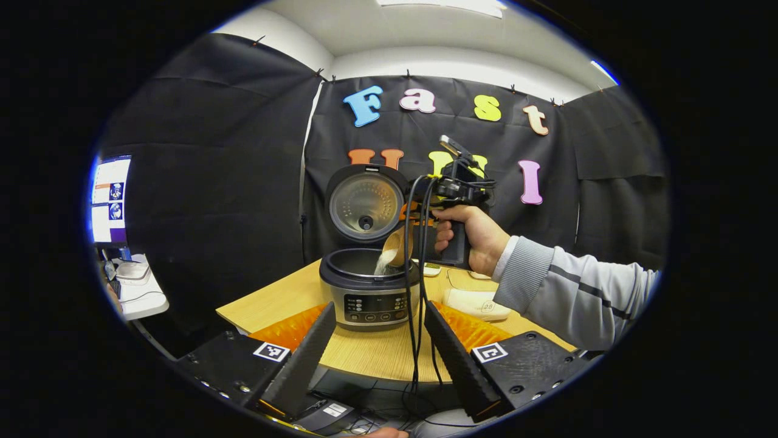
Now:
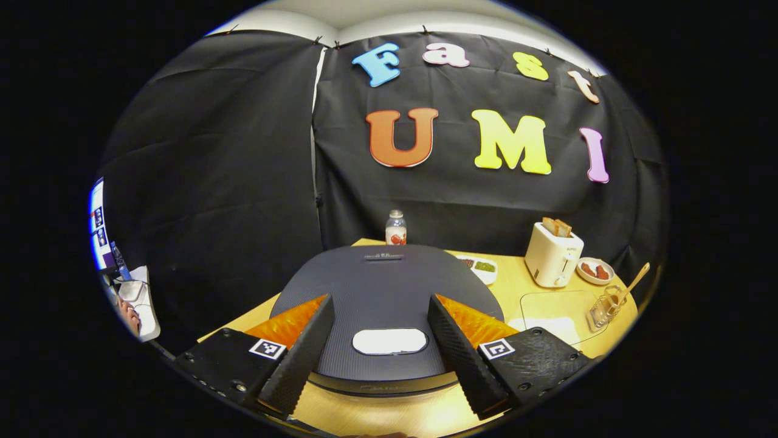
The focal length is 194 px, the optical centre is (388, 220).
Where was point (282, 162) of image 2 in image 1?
[278, 182]
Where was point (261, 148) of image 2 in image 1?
[264, 168]
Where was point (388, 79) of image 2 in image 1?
[369, 121]
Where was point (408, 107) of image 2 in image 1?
[382, 148]
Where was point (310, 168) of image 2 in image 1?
[298, 190]
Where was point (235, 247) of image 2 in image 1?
[232, 248]
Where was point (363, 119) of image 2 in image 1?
[346, 154]
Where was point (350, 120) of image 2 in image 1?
[335, 154]
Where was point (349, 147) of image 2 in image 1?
[332, 176]
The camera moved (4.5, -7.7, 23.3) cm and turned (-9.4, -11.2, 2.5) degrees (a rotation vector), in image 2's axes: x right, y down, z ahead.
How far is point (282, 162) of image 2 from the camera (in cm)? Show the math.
Same point in image 1: (278, 182)
Lens distortion: too large to triangulate
Depth by eye ≈ 74.3 cm
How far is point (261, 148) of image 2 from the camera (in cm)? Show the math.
Same point in image 1: (264, 168)
Lens distortion: too large to triangulate
Depth by eye ≈ 64.6 cm
